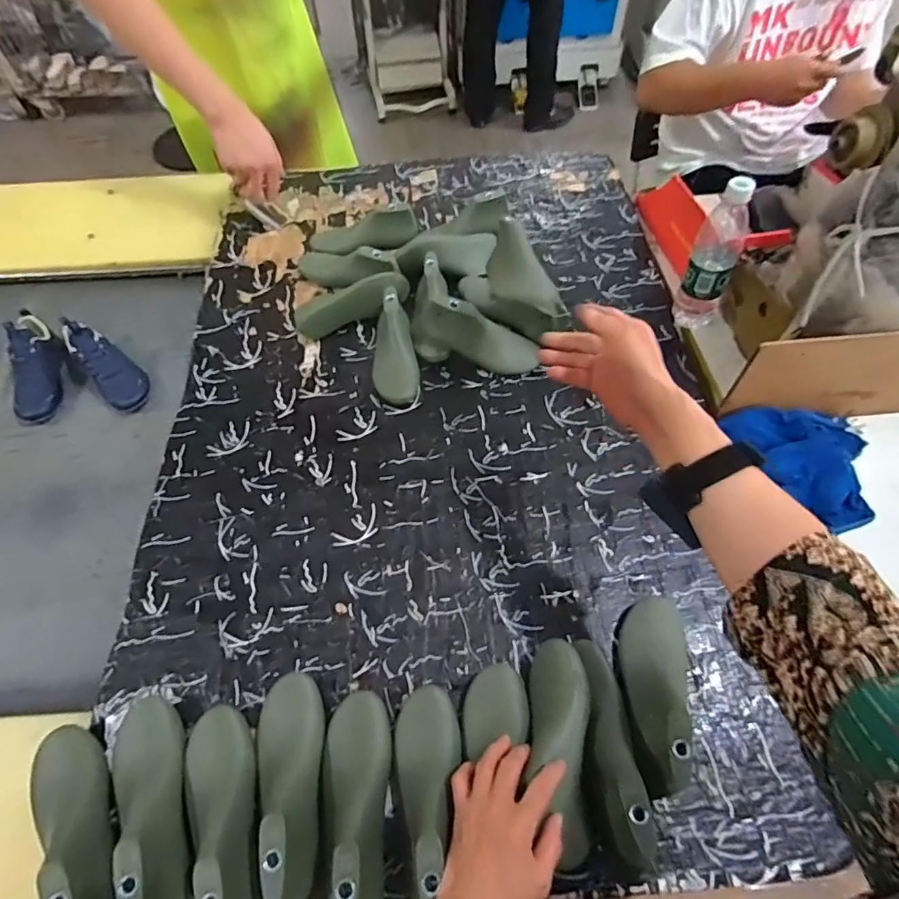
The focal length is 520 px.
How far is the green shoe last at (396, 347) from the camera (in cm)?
79.6
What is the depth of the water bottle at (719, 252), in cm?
75.5
